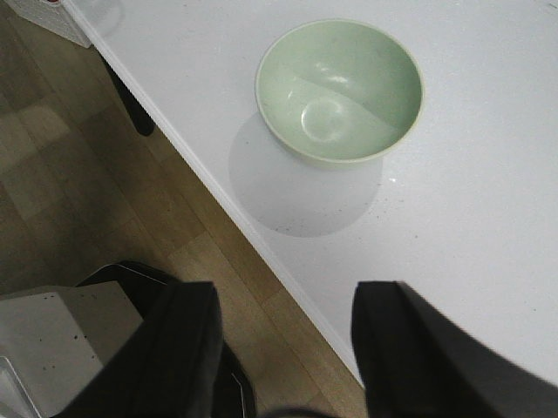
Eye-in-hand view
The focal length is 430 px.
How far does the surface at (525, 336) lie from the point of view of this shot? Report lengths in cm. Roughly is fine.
~34 cm
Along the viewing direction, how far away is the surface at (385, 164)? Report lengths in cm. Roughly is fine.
~39 cm
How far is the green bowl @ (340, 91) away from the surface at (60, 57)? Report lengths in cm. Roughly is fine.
~129 cm
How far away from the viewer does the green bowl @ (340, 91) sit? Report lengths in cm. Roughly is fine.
~39 cm
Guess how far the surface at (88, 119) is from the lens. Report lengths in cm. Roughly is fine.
~130 cm
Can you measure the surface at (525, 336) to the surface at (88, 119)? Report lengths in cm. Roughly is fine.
~128 cm
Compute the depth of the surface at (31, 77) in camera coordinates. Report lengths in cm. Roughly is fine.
~136 cm
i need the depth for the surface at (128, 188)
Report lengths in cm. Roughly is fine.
~123 cm
